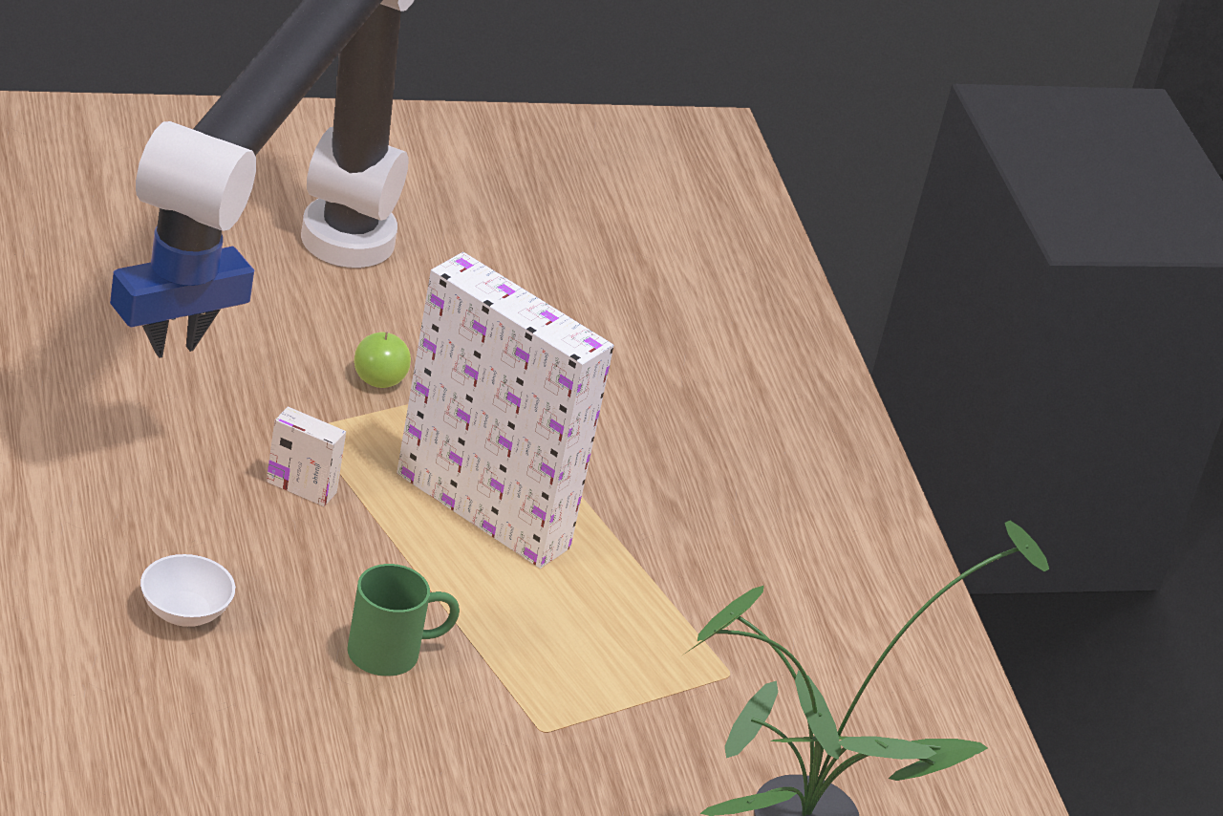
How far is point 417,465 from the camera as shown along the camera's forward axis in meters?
3.49

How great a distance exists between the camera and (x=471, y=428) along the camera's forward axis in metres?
3.41

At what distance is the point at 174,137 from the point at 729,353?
0.85 metres

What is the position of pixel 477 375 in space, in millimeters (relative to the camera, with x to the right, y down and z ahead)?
(-140, -33, 3371)

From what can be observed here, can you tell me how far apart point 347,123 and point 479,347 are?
1.524 ft

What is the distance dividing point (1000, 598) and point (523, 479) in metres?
1.63

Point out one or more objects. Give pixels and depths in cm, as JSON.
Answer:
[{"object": "bowl", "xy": [187, 589], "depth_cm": 330.5}]

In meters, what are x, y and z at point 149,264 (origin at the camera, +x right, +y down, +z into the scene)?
(-0.473, -0.147, 3.303)

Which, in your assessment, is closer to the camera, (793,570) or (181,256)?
(181,256)

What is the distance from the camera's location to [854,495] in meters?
3.63

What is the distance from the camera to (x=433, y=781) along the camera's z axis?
3154 millimetres

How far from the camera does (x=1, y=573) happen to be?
328.4cm

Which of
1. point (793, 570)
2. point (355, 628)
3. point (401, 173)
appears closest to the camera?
point (355, 628)

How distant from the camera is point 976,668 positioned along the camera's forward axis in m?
3.43

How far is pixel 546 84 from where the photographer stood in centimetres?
579.2

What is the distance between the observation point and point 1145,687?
15.598ft

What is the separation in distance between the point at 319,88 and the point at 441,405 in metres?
2.32

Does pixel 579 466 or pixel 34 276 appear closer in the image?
pixel 579 466
